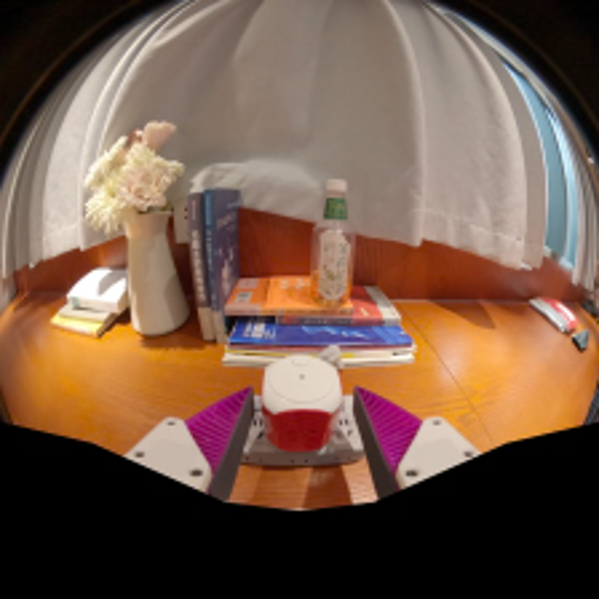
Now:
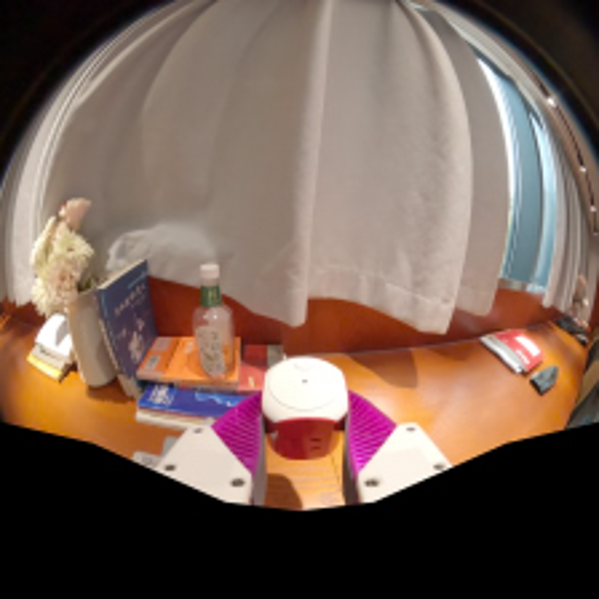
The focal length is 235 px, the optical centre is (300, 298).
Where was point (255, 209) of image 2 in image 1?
[368, 143]
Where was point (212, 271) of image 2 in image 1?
[339, 184]
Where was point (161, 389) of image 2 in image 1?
[257, 324]
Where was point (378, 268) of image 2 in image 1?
[462, 212]
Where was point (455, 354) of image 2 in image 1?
[514, 309]
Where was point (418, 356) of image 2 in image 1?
[488, 307]
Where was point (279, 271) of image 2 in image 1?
[401, 192]
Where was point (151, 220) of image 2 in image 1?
[242, 155]
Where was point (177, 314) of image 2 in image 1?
[269, 250]
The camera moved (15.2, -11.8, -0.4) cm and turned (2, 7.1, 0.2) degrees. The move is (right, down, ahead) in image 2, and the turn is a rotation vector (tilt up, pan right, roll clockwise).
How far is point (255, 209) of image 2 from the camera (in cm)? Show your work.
Match in image 1: (368, 143)
Lens distortion: too large to triangulate
Estimated depth ≈ 36.3 cm
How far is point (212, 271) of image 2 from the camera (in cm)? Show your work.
Match in image 1: (339, 184)
Lens distortion: too large to triangulate
Estimated depth ≈ 33.1 cm
